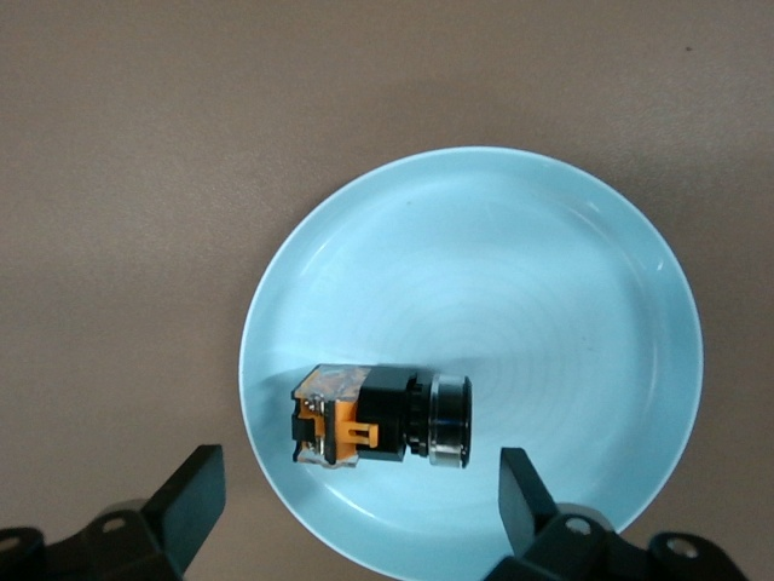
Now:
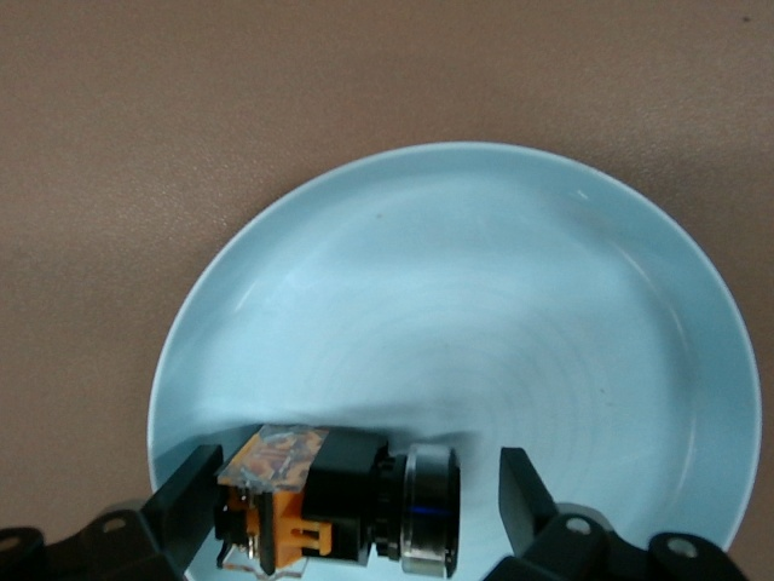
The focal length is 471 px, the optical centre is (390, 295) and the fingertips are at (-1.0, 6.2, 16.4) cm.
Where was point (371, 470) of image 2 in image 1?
[406, 390]
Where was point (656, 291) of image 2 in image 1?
[628, 264]
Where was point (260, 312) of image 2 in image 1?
[319, 278]
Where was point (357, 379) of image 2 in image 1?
[392, 328]
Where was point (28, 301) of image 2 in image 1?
[145, 271]
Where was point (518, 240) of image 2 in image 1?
[517, 222]
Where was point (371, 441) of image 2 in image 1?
[404, 372]
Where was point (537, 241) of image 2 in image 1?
[532, 223]
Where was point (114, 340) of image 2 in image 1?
[208, 301]
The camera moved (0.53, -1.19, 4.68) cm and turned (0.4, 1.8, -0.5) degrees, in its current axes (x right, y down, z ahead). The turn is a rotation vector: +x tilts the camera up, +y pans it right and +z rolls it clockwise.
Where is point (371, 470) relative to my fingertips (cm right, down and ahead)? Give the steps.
Match in image 1: (406, 390)
Lens distortion: small
Corrected for the turn = (406, 390) rotated by (-0.4, -1.8, 0.5) degrees = (390, 393)
Disparity in y = 393 - 470 = -77 px
Pixels from centre = 393 - 295 = 98 px
Depth = (focal length * move down - pixels from centre * move ahead) / disparity = (471 * (-1.19) - 98 * 4.68) / (-77) = (-560.49 - 458.64) / (-77) = -1019.13 / (-77) = 13.2 cm
Right of the camera = (x - centre x) * depth / focal length = (371 - 390) * 13.2 / 471 = -0.5 cm
Down from the camera = (y - centre y) * depth / focal length = (470 - 295) * 13.2 / 471 = 4.9 cm
From the fingertips = (right, down, depth) - fingertips = (-0.5, 4.9, 13.2) - (-1.0, 6.2, 16.4) = (0.5, -1.3, -3.2) cm
Between the fingers? maybe
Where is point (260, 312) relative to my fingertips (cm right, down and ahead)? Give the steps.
Match in image 1: (319, 278)
Lens distortion: small
Corrected for the turn = (319, 278) rotated by (-0.4, -1.8, 0.5) degrees = (304, 281)
Disparity in x = 304 - 260 = 44 px
Pixels from centre = 304 - 390 = -86 px
Depth = (focal length * move right - pixels from centre * move ahead) / disparity = (471 * 0.53 - (-86) * 4.68) / 44 = (249.63 - (-402.48)) / 44 = 652.11 / 44 = 14.8 cm
Right of the camera = (x - centre x) * depth / focal length = (260 - 390) * 14.8 / 471 = -4.1 cm
Down from the camera = (y - centre y) * depth / focal length = (312 - 295) * 14.8 / 471 = 0.5 cm
From the fingertips = (right, down, depth) - fingertips = (-4.1, 0.5, 14.8) - (-1.0, 6.2, 16.4) = (-3.1, -5.7, -1.6) cm
Between the fingers? no
